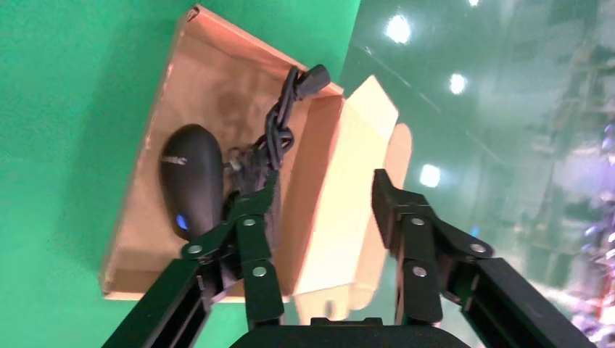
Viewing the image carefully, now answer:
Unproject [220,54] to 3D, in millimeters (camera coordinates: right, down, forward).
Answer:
(-90, -123, 316)

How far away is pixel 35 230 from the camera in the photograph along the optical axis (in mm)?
244

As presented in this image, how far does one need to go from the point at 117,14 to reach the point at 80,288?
234 millimetres

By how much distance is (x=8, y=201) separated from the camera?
233 mm

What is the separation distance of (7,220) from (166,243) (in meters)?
0.12

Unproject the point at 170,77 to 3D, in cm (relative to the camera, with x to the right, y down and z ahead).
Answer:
(-12.8, -9.2, 29.0)

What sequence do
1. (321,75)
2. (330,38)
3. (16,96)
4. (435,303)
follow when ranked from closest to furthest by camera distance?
1. (435,303)
2. (16,96)
3. (321,75)
4. (330,38)

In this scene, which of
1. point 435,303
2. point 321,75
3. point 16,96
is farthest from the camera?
point 321,75

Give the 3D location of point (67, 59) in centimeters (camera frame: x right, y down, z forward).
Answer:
(-19.1, -9.3, 24.6)

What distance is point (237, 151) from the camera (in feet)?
1.09

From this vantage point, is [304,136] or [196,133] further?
[304,136]

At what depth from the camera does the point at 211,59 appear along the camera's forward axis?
1.021 ft

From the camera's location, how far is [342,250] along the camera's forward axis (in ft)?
1.52

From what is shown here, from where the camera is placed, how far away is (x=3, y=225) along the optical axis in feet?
0.76

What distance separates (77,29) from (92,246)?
17.8cm

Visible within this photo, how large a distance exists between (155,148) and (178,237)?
0.09m

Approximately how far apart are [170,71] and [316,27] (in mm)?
195

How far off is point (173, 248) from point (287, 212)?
131 millimetres

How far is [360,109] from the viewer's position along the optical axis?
18.14 inches

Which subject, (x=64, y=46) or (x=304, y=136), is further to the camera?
(x=304, y=136)

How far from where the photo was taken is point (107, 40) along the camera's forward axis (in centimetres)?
26.1

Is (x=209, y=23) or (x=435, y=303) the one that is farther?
(x=209, y=23)

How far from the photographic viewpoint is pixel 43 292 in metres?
0.25
